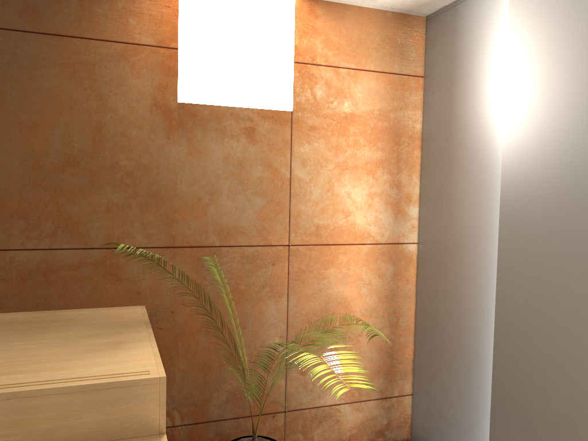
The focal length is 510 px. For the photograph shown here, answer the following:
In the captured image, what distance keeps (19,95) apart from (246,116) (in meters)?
1.04

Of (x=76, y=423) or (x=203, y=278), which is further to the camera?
(x=203, y=278)

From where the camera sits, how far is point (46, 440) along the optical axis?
146 cm

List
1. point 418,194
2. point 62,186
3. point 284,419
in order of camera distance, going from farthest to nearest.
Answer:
point 418,194 > point 284,419 > point 62,186

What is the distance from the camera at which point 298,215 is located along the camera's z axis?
2.75 m

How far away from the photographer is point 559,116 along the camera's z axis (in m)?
1.96

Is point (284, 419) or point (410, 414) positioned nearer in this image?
point (284, 419)

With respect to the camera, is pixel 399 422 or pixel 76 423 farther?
pixel 399 422

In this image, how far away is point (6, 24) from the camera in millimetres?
2228

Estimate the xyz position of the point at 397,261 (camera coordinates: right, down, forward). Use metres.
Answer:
(0.61, 0.24, 2.98)

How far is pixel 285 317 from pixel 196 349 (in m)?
0.50

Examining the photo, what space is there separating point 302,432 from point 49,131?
2.03 meters

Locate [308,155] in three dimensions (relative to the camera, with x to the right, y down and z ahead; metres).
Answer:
(0.08, -0.35, 2.75)

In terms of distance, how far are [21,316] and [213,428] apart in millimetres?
1109

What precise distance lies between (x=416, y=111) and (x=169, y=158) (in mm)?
1438

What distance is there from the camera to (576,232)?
1900 millimetres

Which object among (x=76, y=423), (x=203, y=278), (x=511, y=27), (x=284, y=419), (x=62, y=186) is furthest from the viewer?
(x=284, y=419)

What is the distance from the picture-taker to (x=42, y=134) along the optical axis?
230cm

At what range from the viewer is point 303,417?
112 inches

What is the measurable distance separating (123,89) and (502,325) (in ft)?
6.65

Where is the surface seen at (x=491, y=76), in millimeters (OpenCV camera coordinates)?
(943, -687, 2434)

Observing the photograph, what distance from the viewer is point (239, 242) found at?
265 centimetres

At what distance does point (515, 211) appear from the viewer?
6.96 feet
